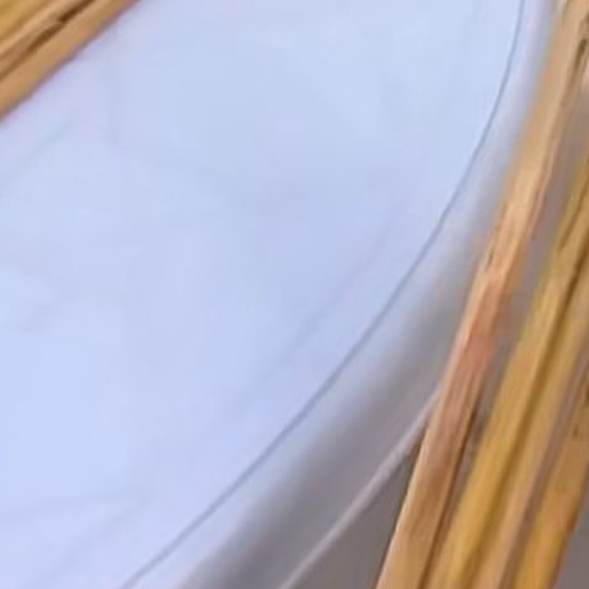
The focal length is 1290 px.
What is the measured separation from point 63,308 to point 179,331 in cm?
4.1

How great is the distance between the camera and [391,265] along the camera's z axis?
1.401 ft

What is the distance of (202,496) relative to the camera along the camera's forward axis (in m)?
0.392

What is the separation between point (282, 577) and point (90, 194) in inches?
5.92

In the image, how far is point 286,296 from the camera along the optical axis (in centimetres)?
42.6

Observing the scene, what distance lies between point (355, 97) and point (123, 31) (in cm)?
10.4

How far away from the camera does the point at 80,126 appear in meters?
0.485

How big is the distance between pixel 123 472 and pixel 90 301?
64 mm

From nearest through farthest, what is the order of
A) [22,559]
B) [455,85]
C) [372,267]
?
[22,559] < [372,267] < [455,85]

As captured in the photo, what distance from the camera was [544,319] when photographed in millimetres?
319

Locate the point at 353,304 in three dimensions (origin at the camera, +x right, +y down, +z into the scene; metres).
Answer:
(0.019, 0.003, 0.421)

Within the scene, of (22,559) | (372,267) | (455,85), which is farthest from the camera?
(455,85)

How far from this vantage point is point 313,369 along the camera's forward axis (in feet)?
1.344

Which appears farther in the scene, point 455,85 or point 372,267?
point 455,85

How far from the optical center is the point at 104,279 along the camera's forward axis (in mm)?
438

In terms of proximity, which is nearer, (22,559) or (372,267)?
(22,559)

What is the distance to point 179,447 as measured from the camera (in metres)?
0.400

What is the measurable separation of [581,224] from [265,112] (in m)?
0.186

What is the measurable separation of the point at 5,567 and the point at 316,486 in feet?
0.304

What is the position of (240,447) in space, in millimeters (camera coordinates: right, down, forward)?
(-16, 46, 399)

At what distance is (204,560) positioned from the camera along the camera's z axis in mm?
388

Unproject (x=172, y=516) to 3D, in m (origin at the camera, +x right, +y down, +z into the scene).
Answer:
(-0.035, 0.064, 0.389)
